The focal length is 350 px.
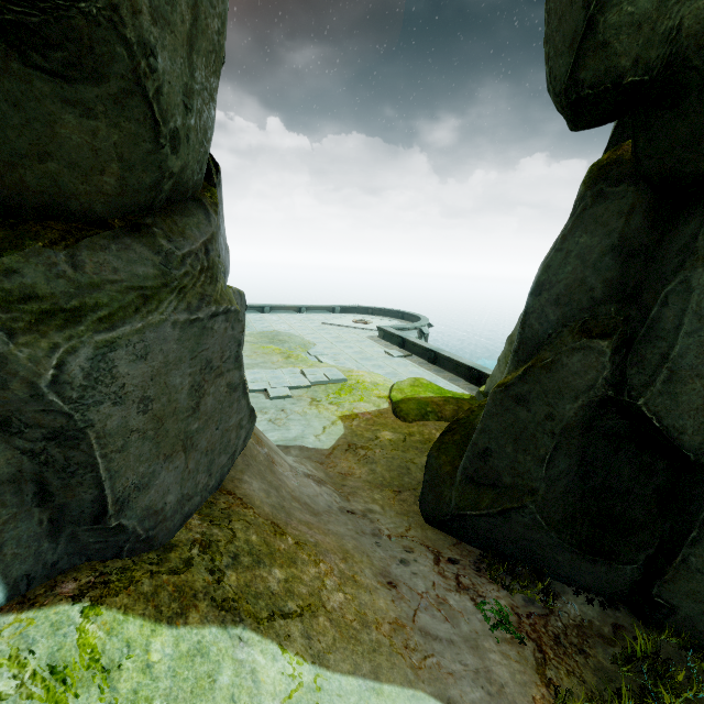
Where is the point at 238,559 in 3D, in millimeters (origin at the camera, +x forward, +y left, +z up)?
(3512, 1136, -2069)

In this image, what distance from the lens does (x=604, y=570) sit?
5.16 metres

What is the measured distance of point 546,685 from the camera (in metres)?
4.06

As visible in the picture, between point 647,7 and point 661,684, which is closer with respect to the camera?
point 647,7

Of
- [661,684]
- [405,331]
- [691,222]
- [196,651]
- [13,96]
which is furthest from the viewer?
[405,331]

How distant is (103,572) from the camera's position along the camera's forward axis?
105 inches

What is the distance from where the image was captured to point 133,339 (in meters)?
2.40

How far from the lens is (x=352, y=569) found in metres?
4.64

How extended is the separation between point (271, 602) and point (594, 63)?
6.60 metres

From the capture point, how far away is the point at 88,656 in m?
2.22

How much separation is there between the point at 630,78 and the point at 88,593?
6.91 metres

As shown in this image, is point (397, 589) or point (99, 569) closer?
point (99, 569)

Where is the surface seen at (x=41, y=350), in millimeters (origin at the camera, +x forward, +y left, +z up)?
(1965, 1735, 9)

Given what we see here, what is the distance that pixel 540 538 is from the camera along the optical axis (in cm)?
544

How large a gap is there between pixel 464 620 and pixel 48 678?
4.38m

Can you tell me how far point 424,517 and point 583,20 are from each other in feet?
24.8

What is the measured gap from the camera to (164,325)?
8.52 feet

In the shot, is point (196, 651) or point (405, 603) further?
point (405, 603)

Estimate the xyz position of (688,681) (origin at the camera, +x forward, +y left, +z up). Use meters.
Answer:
(4.36, -4.16, -4.08)

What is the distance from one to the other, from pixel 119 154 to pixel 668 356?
19.1 ft

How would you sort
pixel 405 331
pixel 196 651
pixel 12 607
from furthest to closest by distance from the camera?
pixel 405 331, pixel 196 651, pixel 12 607

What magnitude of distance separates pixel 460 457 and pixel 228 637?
535 cm

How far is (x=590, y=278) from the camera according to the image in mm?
4973
